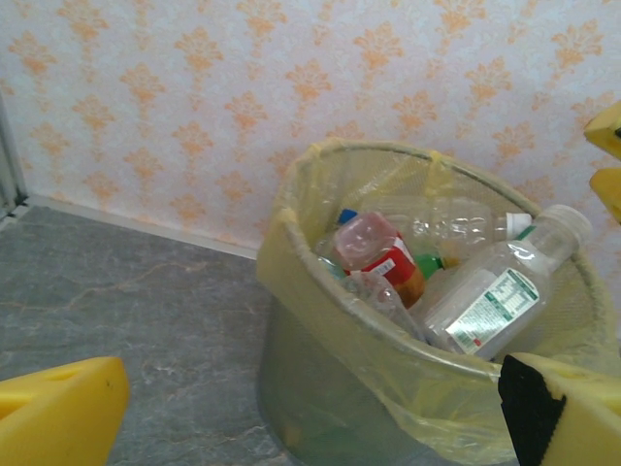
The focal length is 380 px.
how much further is the point at (229, 144) than the point at (457, 218) from the cam
In m, please. -> approx. 0.134 m
Which sits in front relative to the camera, the point at (105, 441) or the red-labelled bottle seen at (380, 257)? -> the point at (105, 441)
Camera-to-point at (596, 158) range? In m, please. -> approx. 0.514 m
How far back from the lens is the point at (513, 219)? In m, please. -> approx. 0.362 m
how far the red-labelled bottle seen at (380, 257) from the point at (105, 441)
In m, please. -> approx. 0.263 m
